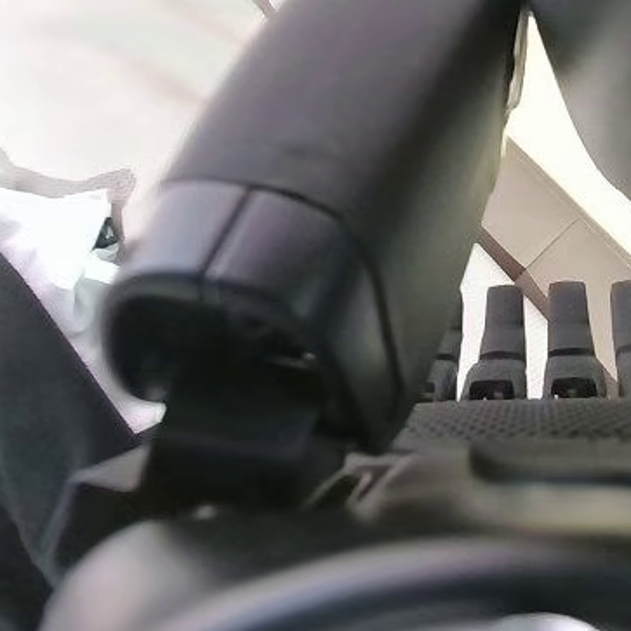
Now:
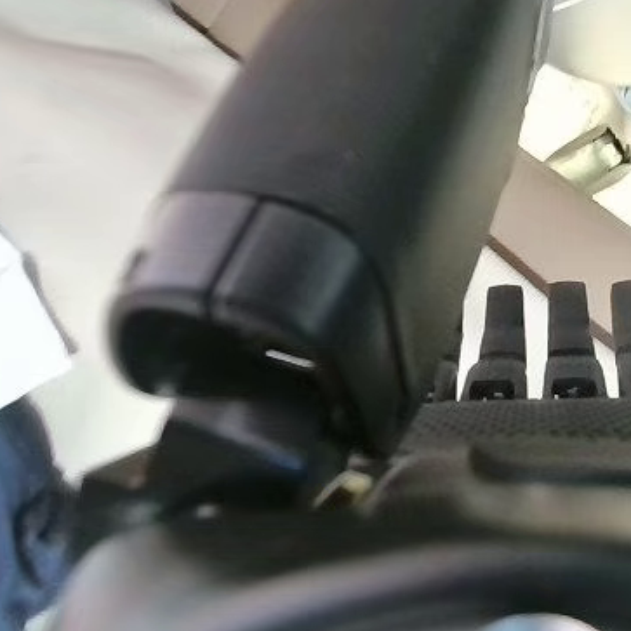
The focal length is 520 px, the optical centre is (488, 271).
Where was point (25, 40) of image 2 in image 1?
[178, 95]
